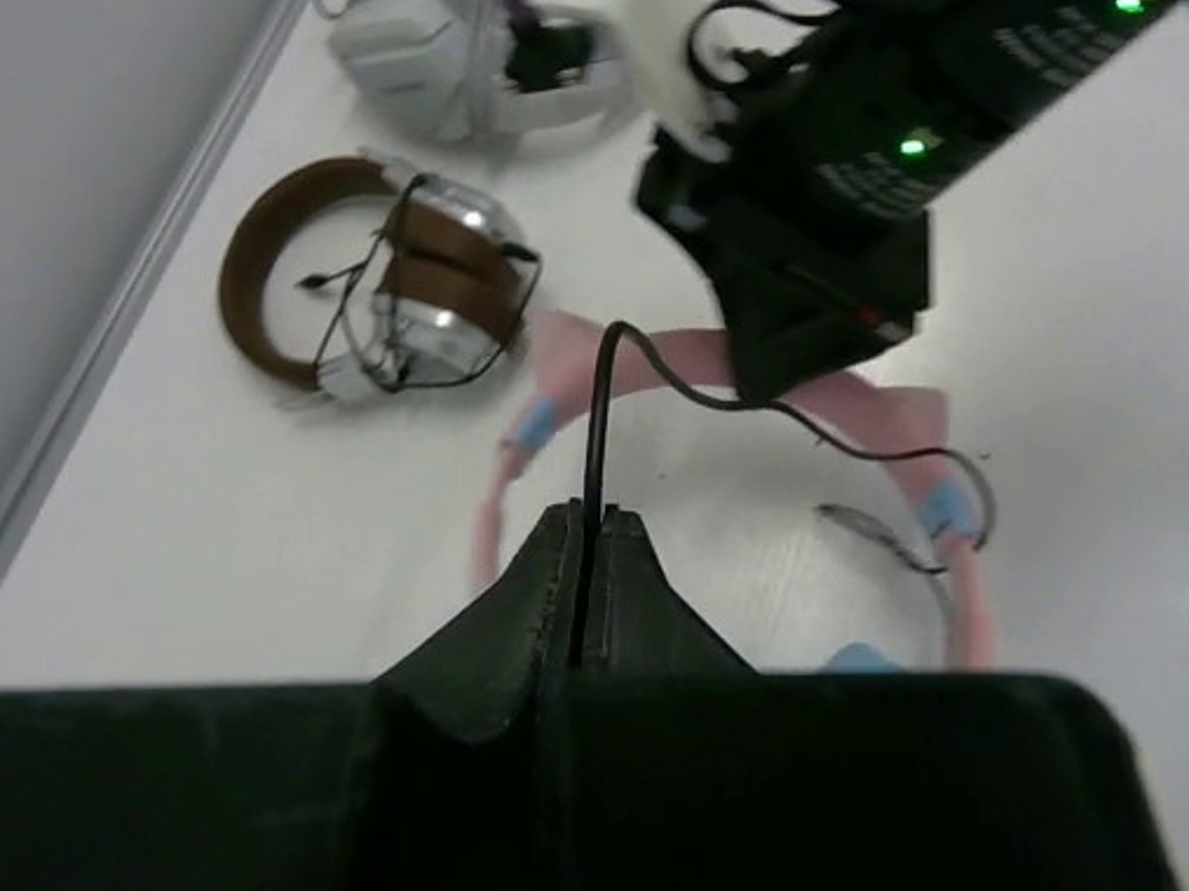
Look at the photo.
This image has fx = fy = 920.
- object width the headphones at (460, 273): 13.2cm
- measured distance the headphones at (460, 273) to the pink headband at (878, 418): 22.3cm
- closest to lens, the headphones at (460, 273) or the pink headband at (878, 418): The pink headband
